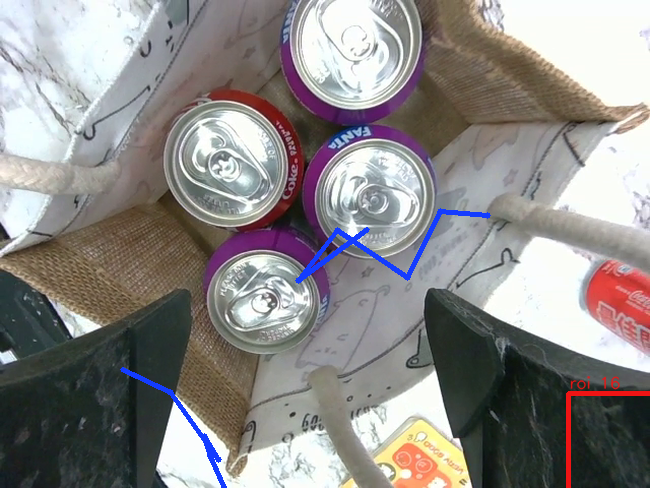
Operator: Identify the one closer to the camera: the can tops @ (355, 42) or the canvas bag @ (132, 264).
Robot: the can tops
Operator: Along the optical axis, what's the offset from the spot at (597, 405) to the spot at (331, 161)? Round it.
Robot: 12 centimetres
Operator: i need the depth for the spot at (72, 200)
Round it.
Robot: 15 centimetres
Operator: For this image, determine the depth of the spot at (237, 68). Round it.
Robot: 22 centimetres
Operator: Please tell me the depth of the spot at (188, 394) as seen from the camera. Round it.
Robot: 17 centimetres
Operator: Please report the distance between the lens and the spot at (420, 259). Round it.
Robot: 20 centimetres
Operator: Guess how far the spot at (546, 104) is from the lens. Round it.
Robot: 16 centimetres
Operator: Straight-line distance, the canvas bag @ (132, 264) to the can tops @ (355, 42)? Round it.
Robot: 14 centimetres
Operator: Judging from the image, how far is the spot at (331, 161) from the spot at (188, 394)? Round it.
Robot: 12 centimetres
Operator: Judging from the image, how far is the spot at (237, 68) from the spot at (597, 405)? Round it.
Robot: 23 centimetres
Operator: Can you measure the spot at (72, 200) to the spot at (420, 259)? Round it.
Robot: 15 centimetres
